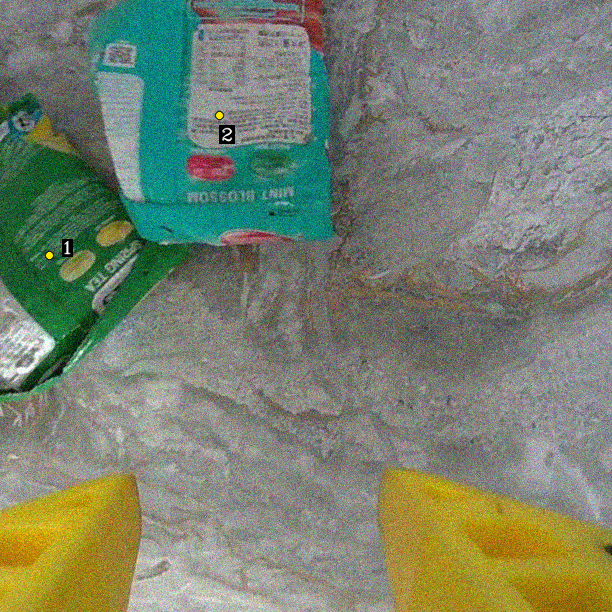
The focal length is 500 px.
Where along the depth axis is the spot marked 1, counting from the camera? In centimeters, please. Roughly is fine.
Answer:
24 cm
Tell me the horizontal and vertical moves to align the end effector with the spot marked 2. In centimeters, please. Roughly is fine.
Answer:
1 cm left and 6 cm up
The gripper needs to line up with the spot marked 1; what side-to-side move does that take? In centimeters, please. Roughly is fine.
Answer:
10 cm left
